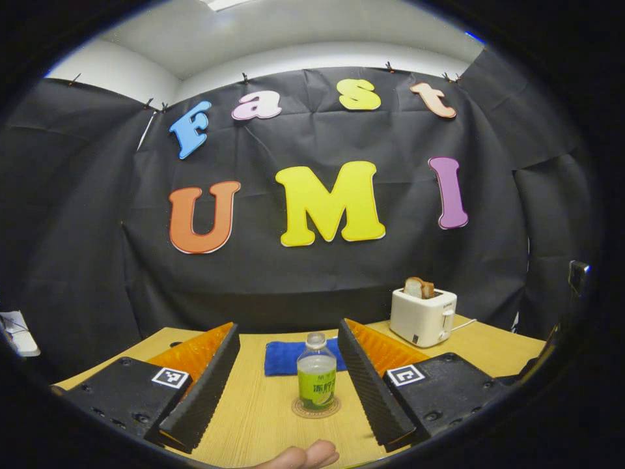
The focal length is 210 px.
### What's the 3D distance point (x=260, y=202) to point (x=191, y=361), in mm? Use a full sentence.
As the crow flies, point (x=260, y=202) to point (x=191, y=361) is 606 millimeters.

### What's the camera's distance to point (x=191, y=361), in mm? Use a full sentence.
As far as I can tell, point (x=191, y=361) is 77 millimeters from the camera.

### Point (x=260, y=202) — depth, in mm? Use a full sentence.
Relative to the camera, point (x=260, y=202) sits at a depth of 640 millimeters.

